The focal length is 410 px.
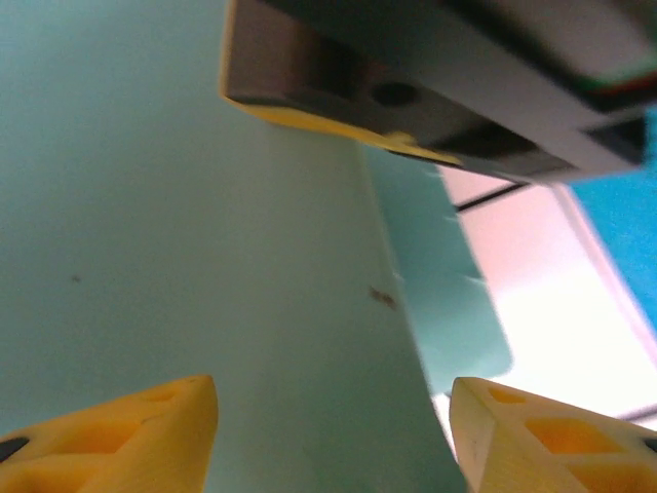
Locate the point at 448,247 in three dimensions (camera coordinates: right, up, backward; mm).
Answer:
(52, 1, -172)

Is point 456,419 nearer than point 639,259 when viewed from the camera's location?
Yes

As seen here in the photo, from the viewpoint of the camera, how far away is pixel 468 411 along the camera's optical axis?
0.270 ft

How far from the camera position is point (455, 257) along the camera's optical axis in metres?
0.171

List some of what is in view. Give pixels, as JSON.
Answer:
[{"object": "folder", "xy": [155, 205]}]

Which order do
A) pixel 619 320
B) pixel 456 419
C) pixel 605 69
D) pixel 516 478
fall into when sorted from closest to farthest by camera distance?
pixel 605 69
pixel 516 478
pixel 456 419
pixel 619 320

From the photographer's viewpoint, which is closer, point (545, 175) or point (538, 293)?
point (545, 175)

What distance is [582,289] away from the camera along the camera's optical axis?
0.160 metres

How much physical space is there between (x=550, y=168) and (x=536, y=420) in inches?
1.68

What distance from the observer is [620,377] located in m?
0.153

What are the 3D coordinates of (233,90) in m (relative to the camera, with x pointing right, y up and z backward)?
(-0.017, 0.028, -0.072)

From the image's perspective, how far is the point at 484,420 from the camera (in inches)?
2.94

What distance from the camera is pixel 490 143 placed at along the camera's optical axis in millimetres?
65

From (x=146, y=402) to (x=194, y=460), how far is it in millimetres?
16

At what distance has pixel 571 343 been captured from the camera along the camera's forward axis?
0.517 ft

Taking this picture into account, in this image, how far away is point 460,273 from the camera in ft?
0.559

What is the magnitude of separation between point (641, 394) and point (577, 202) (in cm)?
7.6

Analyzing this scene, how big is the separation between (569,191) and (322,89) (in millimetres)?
149
